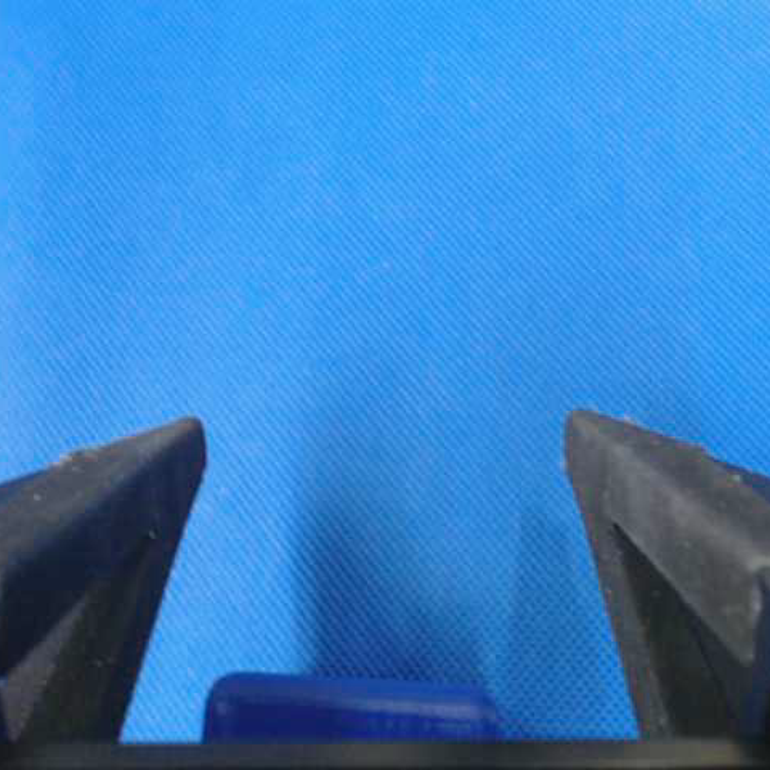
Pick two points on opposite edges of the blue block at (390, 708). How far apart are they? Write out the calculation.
Actual size ≈ 3.6 cm
Endpoints: (207, 708), (494, 708)
Size in the image = 494 - 207 = 287 px
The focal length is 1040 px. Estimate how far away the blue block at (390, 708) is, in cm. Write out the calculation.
Distance from the camera = focal length * actual size / size in the image = 1040 * 3.6 / 287 = 13.0 cm
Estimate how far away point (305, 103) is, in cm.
20.9
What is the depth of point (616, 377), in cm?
18.7
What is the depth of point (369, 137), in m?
0.206
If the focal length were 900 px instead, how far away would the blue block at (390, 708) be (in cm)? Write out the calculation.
Distance from the camera = focal length * actual size / size in the image = 900 * 3.6 / 287 = 11.3 cm
